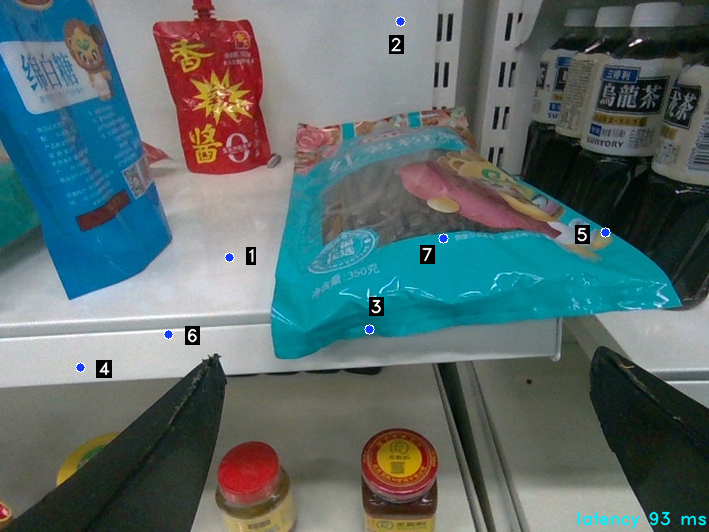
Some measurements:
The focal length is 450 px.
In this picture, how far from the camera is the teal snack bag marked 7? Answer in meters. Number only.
0.241

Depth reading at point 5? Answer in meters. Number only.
0.263

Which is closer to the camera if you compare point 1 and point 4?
point 4

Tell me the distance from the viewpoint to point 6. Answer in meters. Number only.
0.248

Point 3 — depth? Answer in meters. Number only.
0.226

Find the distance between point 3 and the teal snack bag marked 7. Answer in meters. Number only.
0.064

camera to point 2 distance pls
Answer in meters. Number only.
0.487

